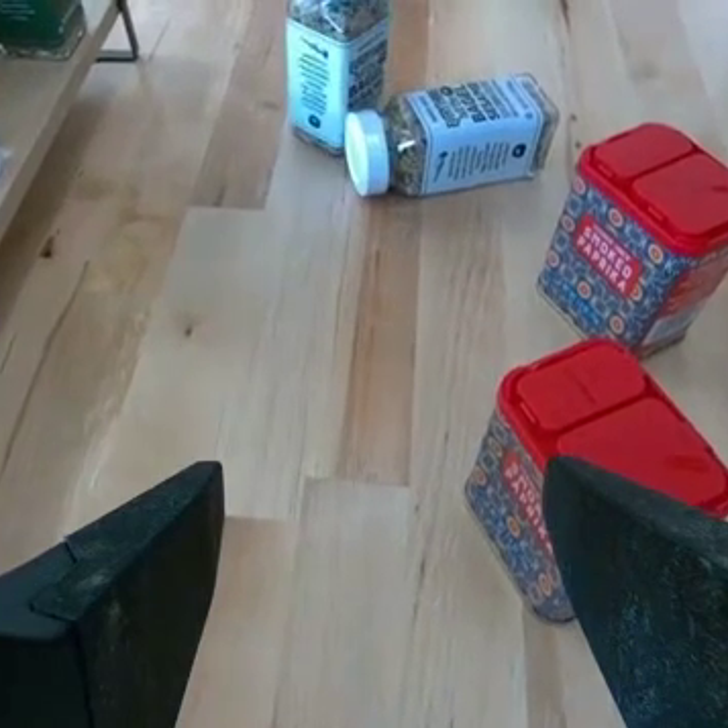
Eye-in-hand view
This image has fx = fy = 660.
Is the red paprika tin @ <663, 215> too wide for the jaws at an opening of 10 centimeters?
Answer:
No
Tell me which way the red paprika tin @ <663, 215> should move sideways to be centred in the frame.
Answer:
Left
